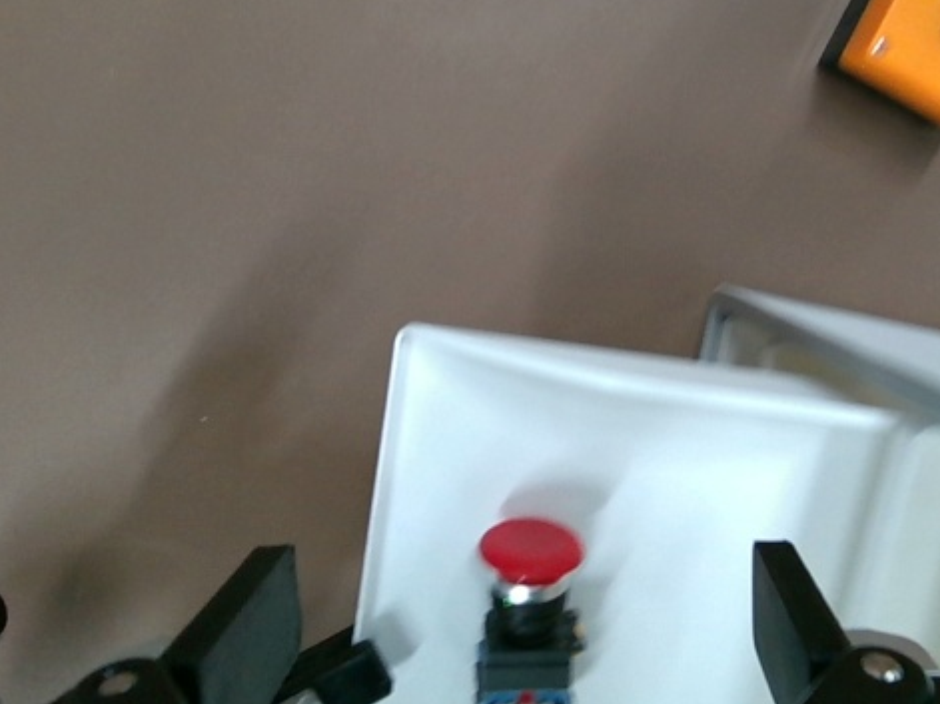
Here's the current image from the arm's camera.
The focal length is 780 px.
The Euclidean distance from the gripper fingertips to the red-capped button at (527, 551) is 10.9 cm.
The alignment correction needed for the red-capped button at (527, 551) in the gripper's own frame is 0.5 cm left and 4.7 cm down.
